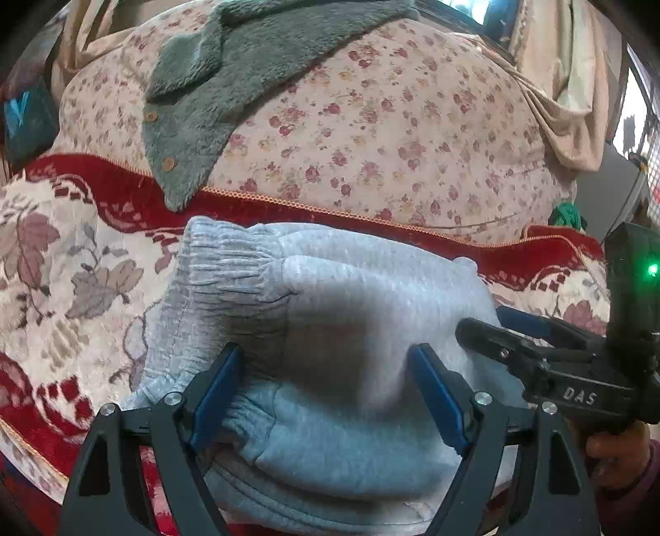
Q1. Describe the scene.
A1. A folded light grey garment with a gathered edge sits between black gripper jaws with blue pads. Behind it are a red and cream patterned fabric with leaf designs and a large pale floral fabric-covered mound. A fuzzy grey-green cloth with buttons is draped over the top.

Q2. What is the depth value of the grey pants located at <330, 330>?
A2. about 12.0cm

Q3. closer to camera: the surface at <534, 257> or the surface at <297, 92>?
A3. the surface at <297, 92>

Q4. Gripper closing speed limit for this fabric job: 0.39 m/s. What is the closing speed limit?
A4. The closing speed limit is 0.39 m/s.

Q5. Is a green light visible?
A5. Yes, on the right.

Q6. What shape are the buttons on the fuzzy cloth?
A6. The buttons are round.

Q7. So is the surface at <259, 380> further from the camera than 8cm, would you say? Reply YES or NO.
A7. YES

